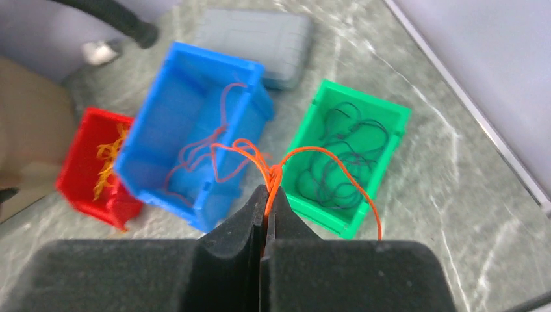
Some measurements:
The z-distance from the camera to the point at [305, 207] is 38.3 cm.
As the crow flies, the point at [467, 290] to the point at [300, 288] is 43.2 cm.
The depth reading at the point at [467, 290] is 35.5 cm.
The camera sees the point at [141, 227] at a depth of 48.6 cm.
